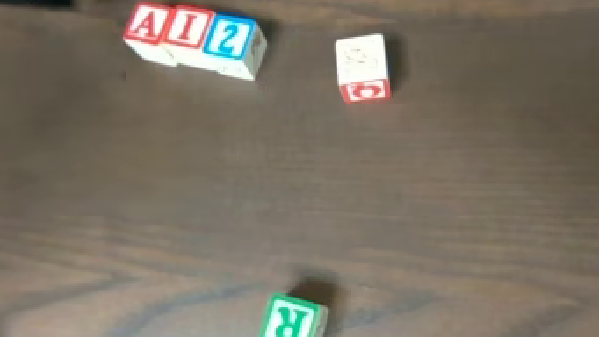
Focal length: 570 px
In this image, the depth of pixel (208, 2) is roughly 42.2 cm.
Taking depth into account, pixel (515, 216) and pixel (162, 76) are 25.7 cm apart.
In camera coordinates, pixel (308, 281) has a depth of 34.6 cm.
Of pixel (455, 174) and pixel (0, 199), the one with the larger depth is pixel (0, 199).
Between pixel (162, 76) and pixel (515, 216), the more distant from the lens is pixel (162, 76).
